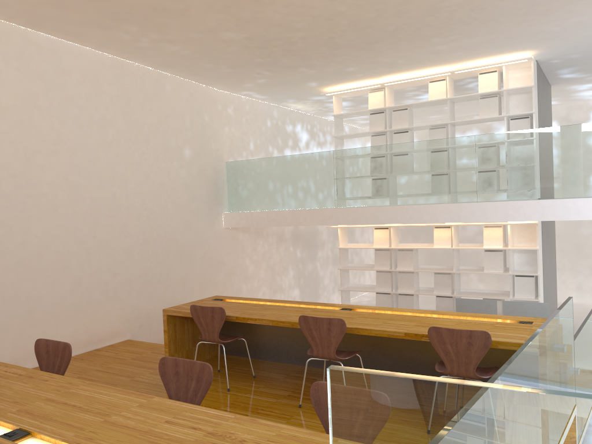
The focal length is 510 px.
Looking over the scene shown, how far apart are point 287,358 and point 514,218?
113 inches

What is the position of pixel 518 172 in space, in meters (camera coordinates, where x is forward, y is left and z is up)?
(5.62, -2.43, 0.54)

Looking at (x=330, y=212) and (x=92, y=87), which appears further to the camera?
(x=330, y=212)

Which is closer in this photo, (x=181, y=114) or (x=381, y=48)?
(x=381, y=48)

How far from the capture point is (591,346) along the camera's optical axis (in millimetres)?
4397

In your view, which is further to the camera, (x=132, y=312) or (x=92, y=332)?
(x=132, y=312)

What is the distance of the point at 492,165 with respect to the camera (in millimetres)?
5749

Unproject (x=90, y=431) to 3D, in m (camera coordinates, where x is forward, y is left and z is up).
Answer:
(2.10, 0.84, -0.86)

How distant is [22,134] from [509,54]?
18.7ft

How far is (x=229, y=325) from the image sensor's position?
5265mm

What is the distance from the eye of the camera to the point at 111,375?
15.7 ft

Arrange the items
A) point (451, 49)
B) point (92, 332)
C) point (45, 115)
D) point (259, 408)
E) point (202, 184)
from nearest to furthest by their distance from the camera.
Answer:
point (259, 408) → point (45, 115) → point (92, 332) → point (451, 49) → point (202, 184)

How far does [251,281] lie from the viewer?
8257 mm

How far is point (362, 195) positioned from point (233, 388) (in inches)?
126

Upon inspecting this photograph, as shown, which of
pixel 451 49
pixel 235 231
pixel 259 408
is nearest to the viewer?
pixel 259 408

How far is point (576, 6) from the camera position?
195 inches

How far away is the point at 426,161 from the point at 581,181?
5.39 ft

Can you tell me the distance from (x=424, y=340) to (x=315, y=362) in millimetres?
1549

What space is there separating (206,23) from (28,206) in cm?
259

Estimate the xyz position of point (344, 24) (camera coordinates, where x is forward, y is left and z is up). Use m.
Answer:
(5.37, -0.51, 2.07)

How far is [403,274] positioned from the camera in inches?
299

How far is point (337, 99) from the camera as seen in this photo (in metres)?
8.09

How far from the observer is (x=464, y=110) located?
1033 centimetres
